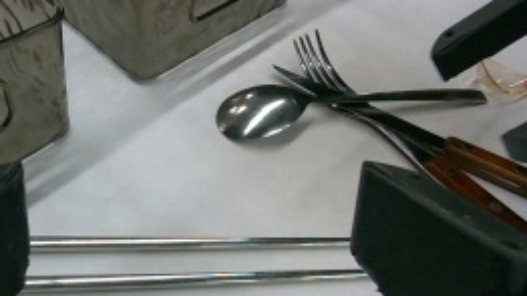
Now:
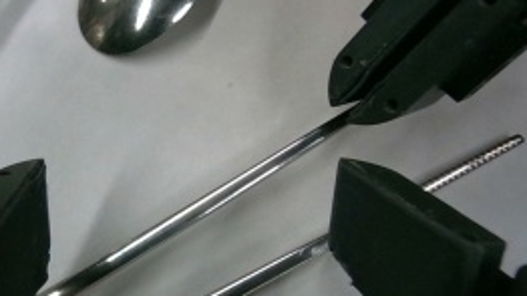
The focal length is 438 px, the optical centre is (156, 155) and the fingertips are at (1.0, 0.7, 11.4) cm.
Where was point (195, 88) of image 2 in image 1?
[269, 172]
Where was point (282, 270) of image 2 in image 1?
[306, 275]
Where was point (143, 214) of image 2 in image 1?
[214, 223]
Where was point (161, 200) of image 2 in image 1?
[230, 219]
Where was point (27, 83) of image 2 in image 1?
[177, 133]
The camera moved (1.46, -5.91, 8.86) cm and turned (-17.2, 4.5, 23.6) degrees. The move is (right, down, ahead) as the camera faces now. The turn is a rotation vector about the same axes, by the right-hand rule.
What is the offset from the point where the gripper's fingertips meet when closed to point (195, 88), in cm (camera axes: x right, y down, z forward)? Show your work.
In image 1: (269, 172)
Lens distortion: small
Without the rotation = (269, 172) rotated by (17.2, -4.5, -23.6) degrees = (208, 0)
Disparity in y = 0 − 88 = -88 px
Pixels from centre = 0 − 155 = -155 px
Depth = (focal length × move down − pixels from centre × move ahead) / disparity = (438 × (-5.91) − (-155) × 8.86) / (-88) = (-2588.58 − (-1373.3)) / (-88) = -1215.28 / (-88) = 13.8 cm
Right of the camera = (x − centre x) × depth / focal length = (195 − 156) × 13.8 / 438 = 1.2 cm
Down from the camera = (y − centre y) × depth / focal length = (88 − 155) × 13.8 / 438 = -2.1 cm
From the fingertips = (right, down, depth) − fingertips = (1.2, -2.1, 13.8) − (1.0, 0.7, 11.4) = (0.2, -2.8, 2.4) cm
Would closing now pinch that exact spot? no
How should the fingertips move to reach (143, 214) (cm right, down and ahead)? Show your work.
In image 1: (214, 223)
Lens distortion: small
Without the rotation = (214, 223) rotated by (17.2, -4.5, -23.6) degrees = (176, 72)
Disparity in y = 72 − 214 = -142 px
Pixels from centre = 72 − 155 = -83 px
Depth = (focal length × move down − pixels from centre × move ahead) / disparity = (438 × (-5.91) − (-83) × 8.86) / (-142) = (-2588.58 − (-735.38)) / (-142) = -1853.2 / (-142) = 13.1 cm
Right of the camera = (x − centre x) × depth / focal length = (143 − 156) × 13.1 / 438 = -0.4 cm
Down from the camera = (y − centre y) × depth / focal length = (214 − 155) × 13.1 / 438 = 1.8 cm
From the fingertips = (right, down, depth) − fingertips = (-0.4, 1.8, 13.1) − (1.0, 0.7, 11.4) = (-1.4, 1.1, 1.7) cm
Would closing now pinch that exact spot? maybe
